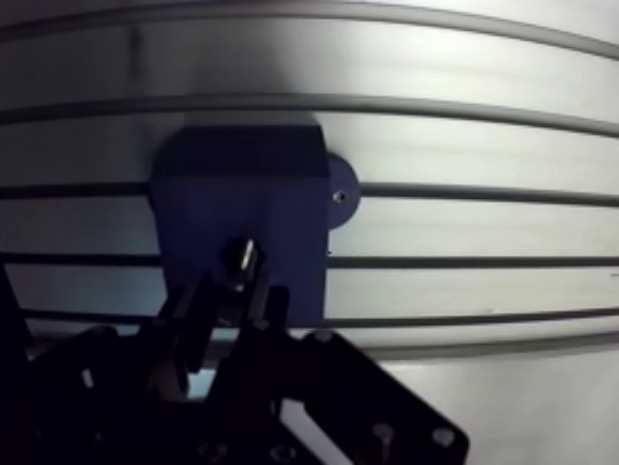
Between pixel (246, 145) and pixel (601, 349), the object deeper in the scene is pixel (601, 349).
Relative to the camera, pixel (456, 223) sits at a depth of two hundred eighty-two millimetres.
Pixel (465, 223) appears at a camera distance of two hundred eighty-three millimetres.
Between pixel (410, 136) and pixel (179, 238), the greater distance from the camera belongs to pixel (410, 136).
